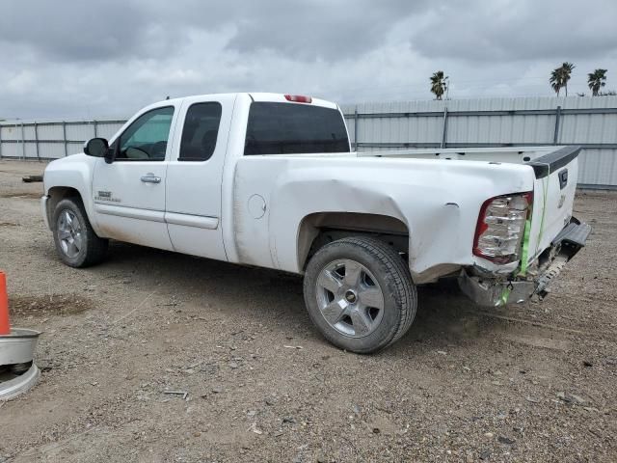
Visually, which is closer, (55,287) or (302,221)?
(302,221)

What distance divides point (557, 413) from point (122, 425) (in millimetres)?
2439

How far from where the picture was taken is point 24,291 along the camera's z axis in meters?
5.32

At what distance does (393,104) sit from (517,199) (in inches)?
545

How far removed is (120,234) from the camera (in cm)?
553

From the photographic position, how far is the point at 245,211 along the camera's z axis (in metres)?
4.23

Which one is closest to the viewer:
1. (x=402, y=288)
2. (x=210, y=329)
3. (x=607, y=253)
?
(x=402, y=288)

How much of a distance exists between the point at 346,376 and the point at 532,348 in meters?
1.49

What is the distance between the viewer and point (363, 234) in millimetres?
3939

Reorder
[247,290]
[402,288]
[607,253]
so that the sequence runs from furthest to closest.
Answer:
1. [607,253]
2. [247,290]
3. [402,288]

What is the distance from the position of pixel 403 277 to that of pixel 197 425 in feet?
5.25

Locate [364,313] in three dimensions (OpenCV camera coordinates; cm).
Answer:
(40, 58, 373)

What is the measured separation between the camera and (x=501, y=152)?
16.2 ft

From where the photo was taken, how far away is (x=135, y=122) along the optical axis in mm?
5352

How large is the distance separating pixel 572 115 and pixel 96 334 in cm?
1367

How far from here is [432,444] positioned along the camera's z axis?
8.93 feet

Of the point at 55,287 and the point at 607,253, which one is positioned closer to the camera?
the point at 55,287

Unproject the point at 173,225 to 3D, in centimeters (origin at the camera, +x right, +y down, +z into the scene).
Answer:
(-123, -6, 481)

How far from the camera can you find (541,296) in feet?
12.0

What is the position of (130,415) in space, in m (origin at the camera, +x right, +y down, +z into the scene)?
(-1.02, 1.05, 3.02)

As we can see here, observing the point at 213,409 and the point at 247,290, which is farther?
the point at 247,290

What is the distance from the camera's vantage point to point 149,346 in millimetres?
3977

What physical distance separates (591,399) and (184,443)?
7.76ft
